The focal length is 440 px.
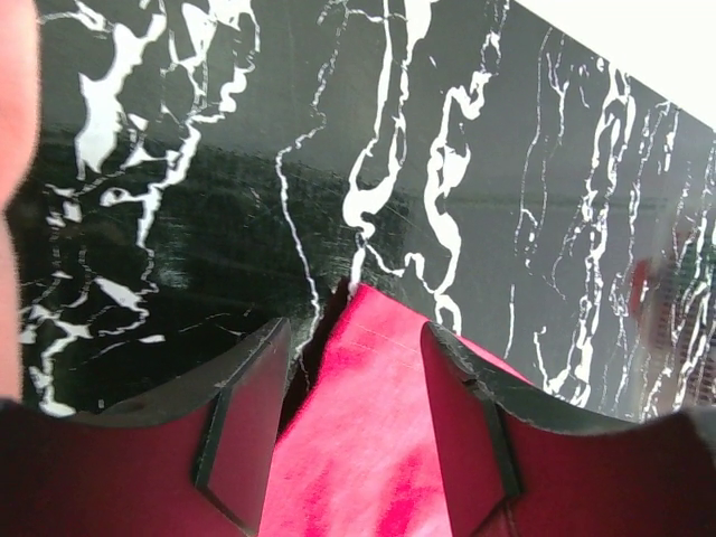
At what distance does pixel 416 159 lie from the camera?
17.5cm

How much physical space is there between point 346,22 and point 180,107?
65 mm

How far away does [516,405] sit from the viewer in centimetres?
7.7

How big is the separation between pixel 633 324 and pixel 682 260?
0.278ft

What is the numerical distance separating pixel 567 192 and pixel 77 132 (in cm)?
22.8

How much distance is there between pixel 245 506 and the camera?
0.315 ft

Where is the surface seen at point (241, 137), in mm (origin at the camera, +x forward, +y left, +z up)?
(134, 37, 42)

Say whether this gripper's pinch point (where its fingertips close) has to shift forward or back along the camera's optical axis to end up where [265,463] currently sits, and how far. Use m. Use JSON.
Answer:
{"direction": "back", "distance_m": 0.034}

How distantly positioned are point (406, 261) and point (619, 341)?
0.21 metres

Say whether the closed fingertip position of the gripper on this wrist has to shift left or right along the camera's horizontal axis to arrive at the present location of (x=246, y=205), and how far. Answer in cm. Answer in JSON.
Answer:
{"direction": "left", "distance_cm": 3.4}

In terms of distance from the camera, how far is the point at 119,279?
121 millimetres

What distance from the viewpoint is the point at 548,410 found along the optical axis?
2.91 inches

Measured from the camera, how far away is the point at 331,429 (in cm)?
16.8

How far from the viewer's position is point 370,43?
15.4 centimetres

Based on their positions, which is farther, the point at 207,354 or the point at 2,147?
the point at 207,354

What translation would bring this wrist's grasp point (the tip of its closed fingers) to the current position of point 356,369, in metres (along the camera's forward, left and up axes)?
(0.022, -0.001, -0.019)

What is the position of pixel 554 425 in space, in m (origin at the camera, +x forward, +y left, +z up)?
(0.062, -0.028, -0.022)

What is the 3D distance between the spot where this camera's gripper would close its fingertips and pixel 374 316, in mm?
24

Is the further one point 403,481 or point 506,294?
point 506,294

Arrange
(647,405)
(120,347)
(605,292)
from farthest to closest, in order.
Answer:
(647,405) → (605,292) → (120,347)

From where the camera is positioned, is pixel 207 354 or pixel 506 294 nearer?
pixel 207 354

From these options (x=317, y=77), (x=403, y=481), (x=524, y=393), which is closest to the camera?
(x=524, y=393)

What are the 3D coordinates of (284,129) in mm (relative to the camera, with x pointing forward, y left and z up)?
(142, 24, 47)

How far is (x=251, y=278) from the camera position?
144 millimetres

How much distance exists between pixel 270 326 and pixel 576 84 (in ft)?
0.68

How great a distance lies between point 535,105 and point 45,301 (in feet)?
0.70

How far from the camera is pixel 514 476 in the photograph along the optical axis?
0.06 meters
